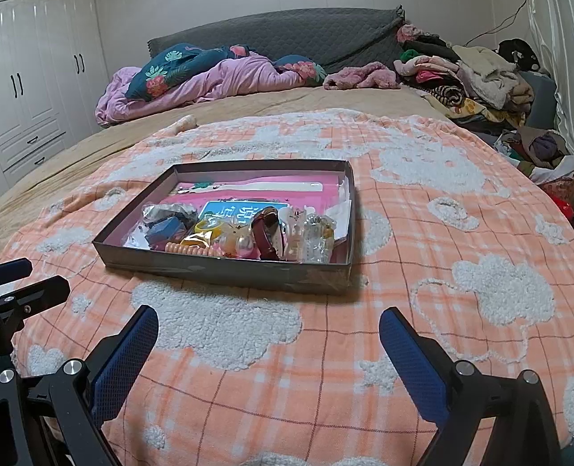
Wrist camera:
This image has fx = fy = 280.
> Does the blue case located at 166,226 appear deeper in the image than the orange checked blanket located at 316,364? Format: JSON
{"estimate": true}
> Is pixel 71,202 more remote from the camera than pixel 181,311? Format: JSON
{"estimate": true}
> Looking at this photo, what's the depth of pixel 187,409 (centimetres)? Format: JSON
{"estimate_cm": 16.9}
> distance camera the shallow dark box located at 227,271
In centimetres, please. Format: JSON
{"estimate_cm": 25.2}
